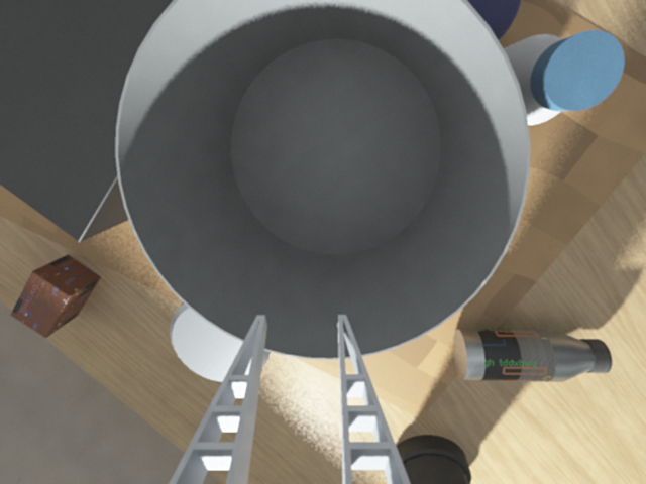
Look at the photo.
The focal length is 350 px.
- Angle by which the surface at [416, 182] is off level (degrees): 0 degrees
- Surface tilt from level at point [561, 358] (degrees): 31 degrees
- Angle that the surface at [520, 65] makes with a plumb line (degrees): 18 degrees
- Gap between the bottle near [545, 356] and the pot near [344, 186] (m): 0.10 m
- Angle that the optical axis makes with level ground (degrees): 69 degrees
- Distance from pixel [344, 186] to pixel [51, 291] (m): 0.29 m
